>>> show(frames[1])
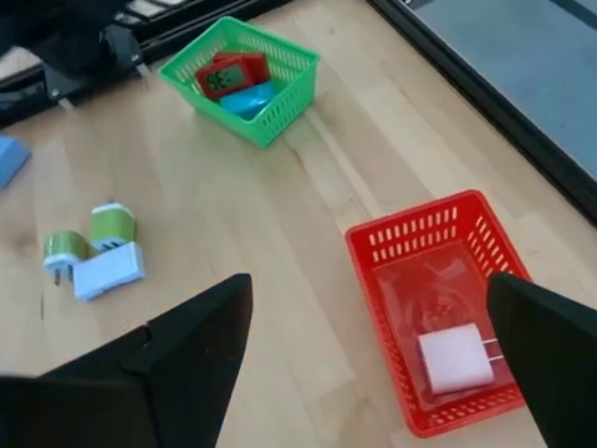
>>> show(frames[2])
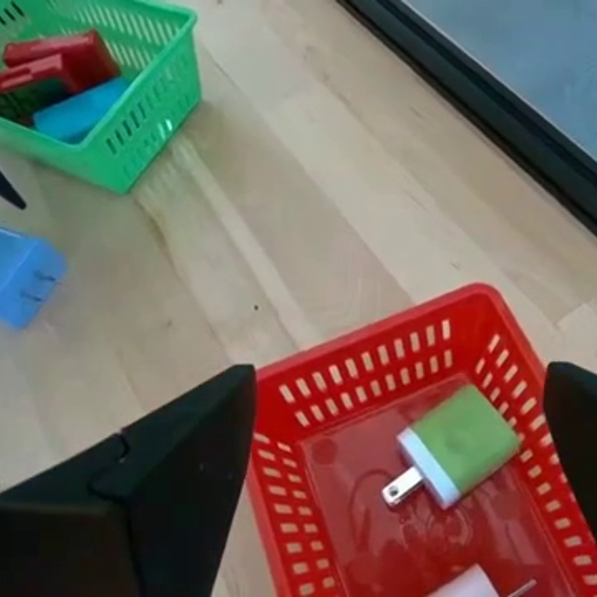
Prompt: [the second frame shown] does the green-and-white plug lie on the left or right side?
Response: right

